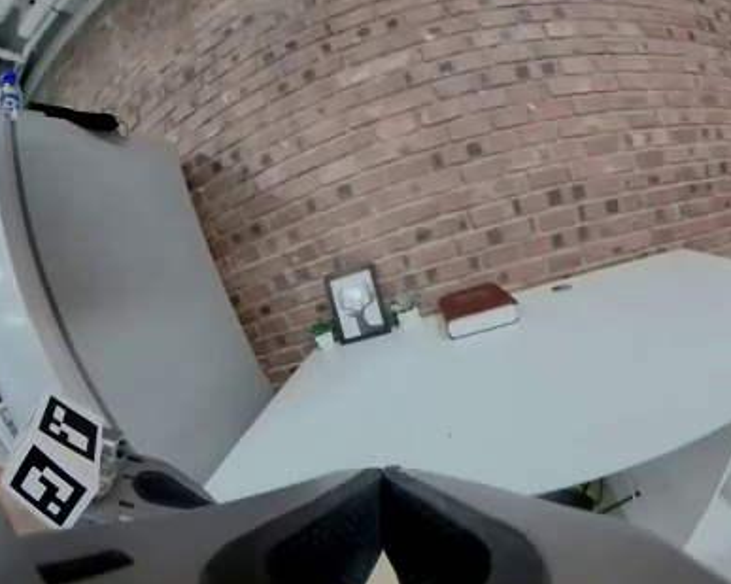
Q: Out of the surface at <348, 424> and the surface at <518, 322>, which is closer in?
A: The surface at <348, 424>.
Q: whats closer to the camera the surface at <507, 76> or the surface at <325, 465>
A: The surface at <325, 465>.
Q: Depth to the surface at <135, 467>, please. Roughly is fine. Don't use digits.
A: Twenty-one centimetres.
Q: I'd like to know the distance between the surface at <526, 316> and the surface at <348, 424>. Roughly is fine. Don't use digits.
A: Forty-five centimetres.
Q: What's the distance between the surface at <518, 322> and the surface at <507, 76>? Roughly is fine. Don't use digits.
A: Sixty-five centimetres.
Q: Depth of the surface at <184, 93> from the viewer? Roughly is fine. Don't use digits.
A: Seventy-eight centimetres.
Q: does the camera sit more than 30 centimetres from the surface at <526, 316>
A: Yes.
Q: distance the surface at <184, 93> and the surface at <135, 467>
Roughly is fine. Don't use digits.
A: One hundred seven centimetres.
